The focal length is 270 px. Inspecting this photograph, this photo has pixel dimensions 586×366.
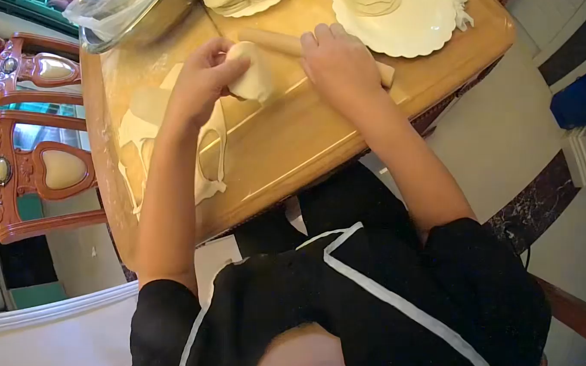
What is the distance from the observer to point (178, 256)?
12.15 inches

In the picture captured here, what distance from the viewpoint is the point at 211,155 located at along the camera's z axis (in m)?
0.390

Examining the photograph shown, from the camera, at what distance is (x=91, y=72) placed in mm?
531

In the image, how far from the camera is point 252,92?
11.42 inches

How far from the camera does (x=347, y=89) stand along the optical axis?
11.34 inches

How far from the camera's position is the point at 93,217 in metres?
0.556

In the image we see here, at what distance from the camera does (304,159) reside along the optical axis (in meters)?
0.350

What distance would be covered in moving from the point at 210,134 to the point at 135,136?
194mm

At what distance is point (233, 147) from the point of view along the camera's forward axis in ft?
1.246

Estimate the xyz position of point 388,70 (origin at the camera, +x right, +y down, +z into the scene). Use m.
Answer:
(0.123, -0.135, 0.292)

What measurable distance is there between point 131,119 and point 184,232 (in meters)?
0.309

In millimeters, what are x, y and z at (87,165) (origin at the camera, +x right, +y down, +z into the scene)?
(-731, -51, 738)

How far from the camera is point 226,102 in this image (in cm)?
38.9

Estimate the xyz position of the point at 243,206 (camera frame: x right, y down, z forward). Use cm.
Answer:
(-7.2, 3.5, 38.3)
